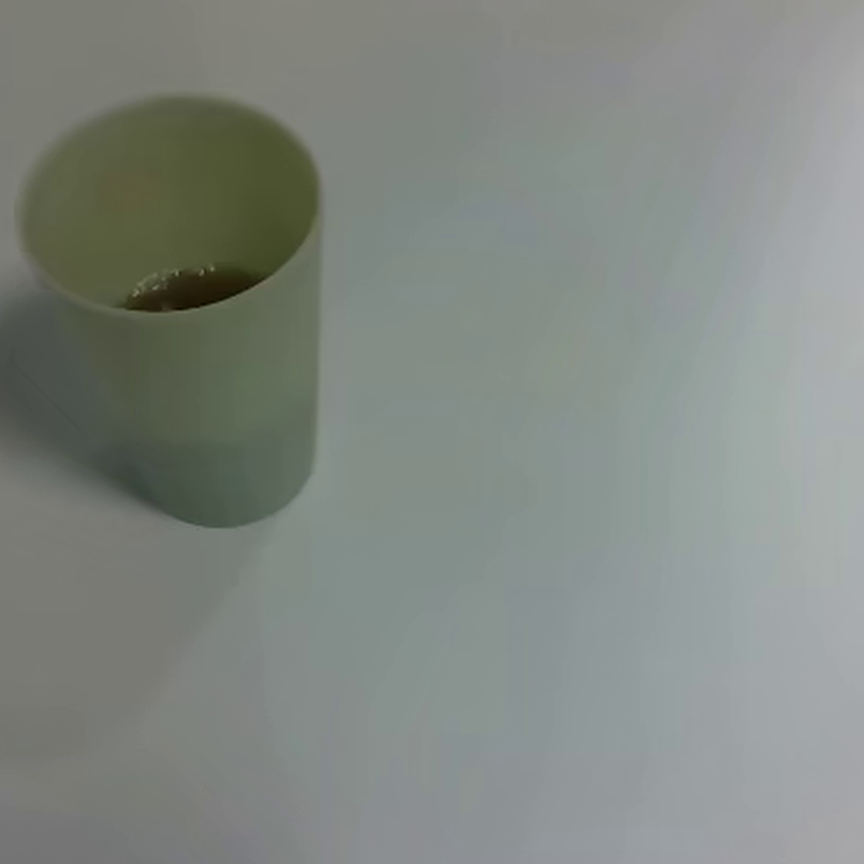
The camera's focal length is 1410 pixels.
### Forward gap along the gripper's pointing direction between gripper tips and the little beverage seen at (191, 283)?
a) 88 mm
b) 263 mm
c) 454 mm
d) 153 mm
b)

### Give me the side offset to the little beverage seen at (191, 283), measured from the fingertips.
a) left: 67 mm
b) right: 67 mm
a)

